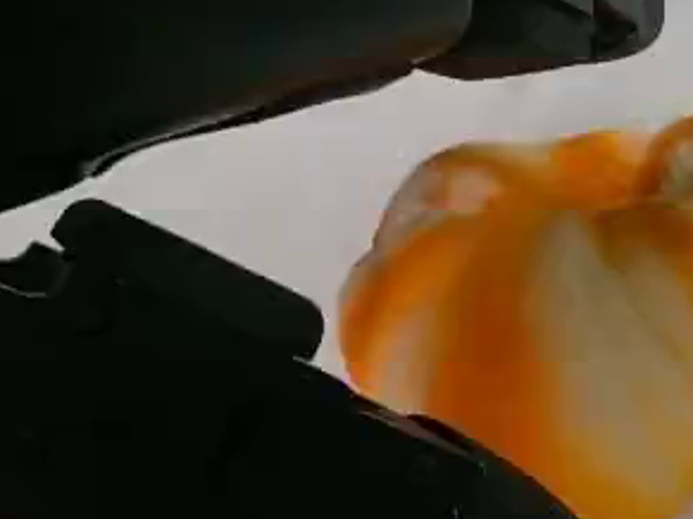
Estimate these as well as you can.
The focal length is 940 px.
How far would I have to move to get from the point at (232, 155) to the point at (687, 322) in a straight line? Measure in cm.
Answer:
approx 19.0 centimetres
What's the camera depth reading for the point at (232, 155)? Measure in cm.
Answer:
It's 31.6 centimetres away.
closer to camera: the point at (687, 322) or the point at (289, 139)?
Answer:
The point at (687, 322) is closer to the camera.
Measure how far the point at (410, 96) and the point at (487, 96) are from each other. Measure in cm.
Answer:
Estimated: 2.7 centimetres.
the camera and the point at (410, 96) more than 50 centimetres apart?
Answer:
no
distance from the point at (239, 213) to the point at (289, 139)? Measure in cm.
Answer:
Just about 3.1 centimetres.
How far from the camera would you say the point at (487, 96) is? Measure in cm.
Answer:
Somewhere near 28.0 centimetres.
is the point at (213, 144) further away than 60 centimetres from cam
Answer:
no
